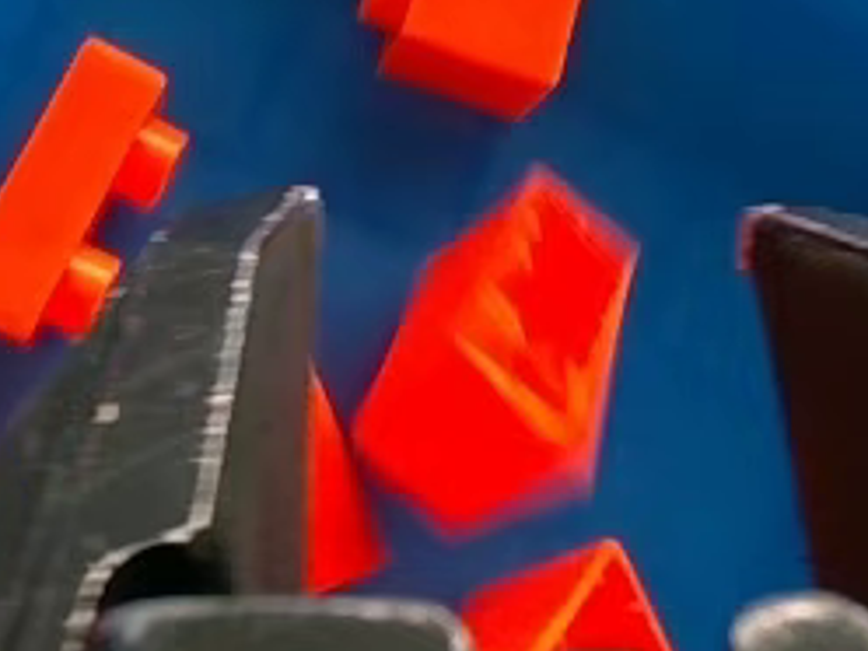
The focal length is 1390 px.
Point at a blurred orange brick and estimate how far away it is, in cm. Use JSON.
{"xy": [509, 351], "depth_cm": 15.0}
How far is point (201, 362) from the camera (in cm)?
7.5
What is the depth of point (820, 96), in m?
0.195
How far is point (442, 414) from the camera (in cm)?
15.1
